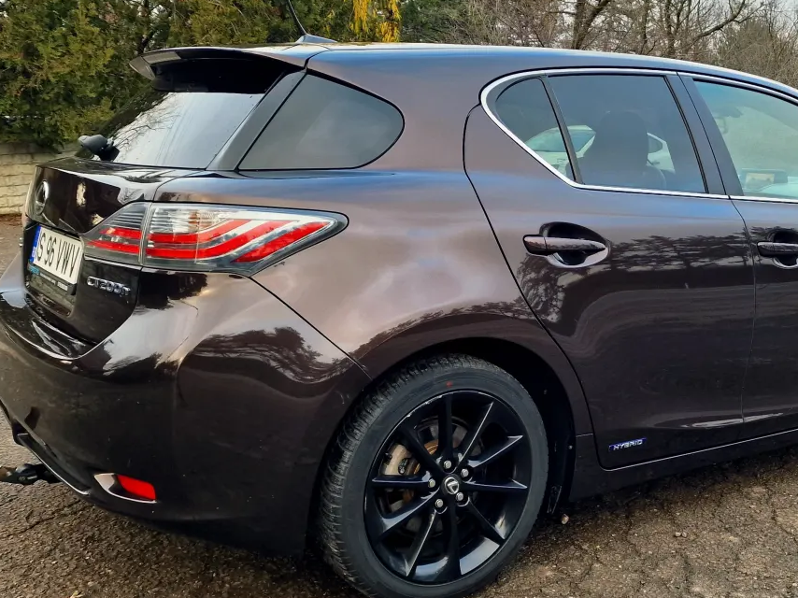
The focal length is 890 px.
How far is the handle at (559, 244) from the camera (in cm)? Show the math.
Edge pixels: (524, 243), (605, 249)
Actual span ≈ 20.6 cm
Apparent span = √((605 − 524)² + (249 − 243)²) = 81 px
Depth = focal length × actual span / apparent span = 890 × 20.6 / 81 = 226.3 cm
